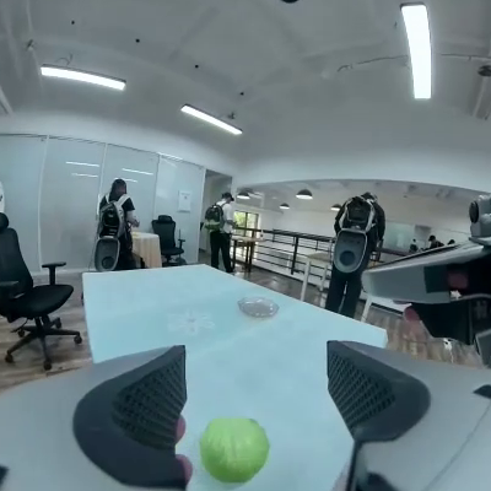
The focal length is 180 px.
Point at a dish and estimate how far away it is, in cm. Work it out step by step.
Pixel: (258, 307)
Edge pixels: (238, 307), (279, 307)
Size in pixels = 279 - 238 = 41 px
Physical size ≈ 16.2 cm
Distance from the camera = focal length · physical size / size in pixels = 180 · 16.2 / 41 = 71.1 cm
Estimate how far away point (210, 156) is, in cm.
376.0
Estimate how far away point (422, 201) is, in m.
2.542
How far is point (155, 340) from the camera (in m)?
0.432
